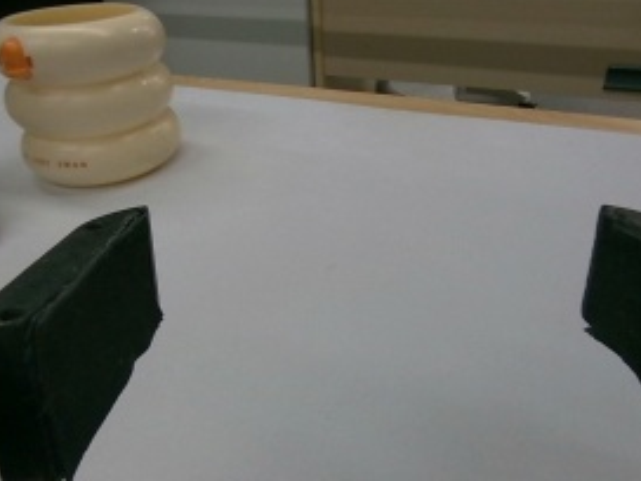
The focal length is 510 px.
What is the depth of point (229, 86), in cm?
56.7
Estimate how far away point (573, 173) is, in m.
0.322
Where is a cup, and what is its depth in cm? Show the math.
Location: (88, 93)
Edge pixels: (6, 106), (169, 82)
Size in pixels = √((169 - 6)² + (106 - 82)²) = 165 px
Actual size ≈ 9.6 cm
Depth = focal length × actual size / size in pixels = 510 × 9.6 / 165 = 29.7 cm
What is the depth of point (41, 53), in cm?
27.7
